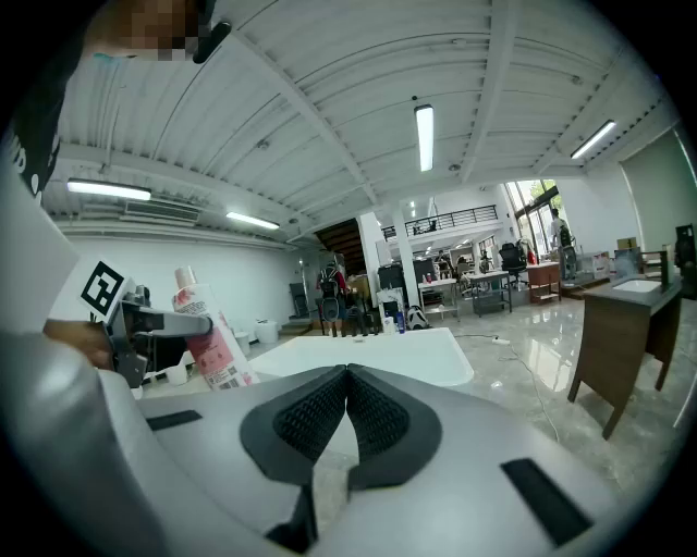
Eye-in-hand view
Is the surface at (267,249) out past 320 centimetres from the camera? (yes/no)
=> yes
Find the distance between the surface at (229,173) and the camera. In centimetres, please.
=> 170.8 centimetres
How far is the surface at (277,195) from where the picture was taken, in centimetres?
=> 256.9 centimetres
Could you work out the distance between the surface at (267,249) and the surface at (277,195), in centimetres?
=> 210.9 centimetres
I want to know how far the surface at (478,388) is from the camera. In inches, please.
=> 38.4 inches
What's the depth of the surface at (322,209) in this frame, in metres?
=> 3.482 metres
